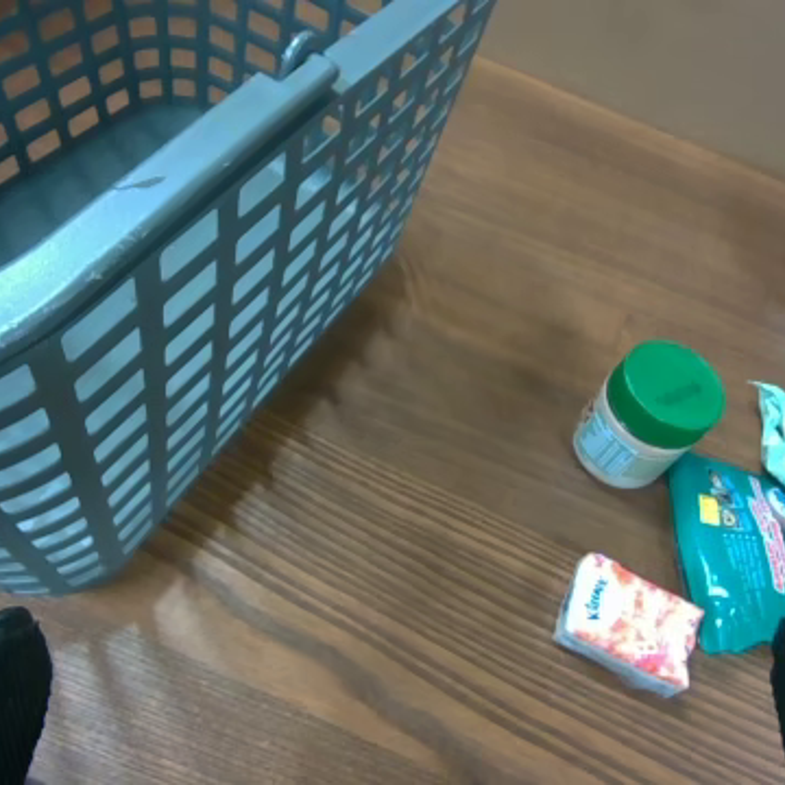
Question: The camera defines the axes x right, y down, z forward. What's the position of the green-lidded jar relative to it in cm?
Answer: (14.2, 0.7, 41.1)

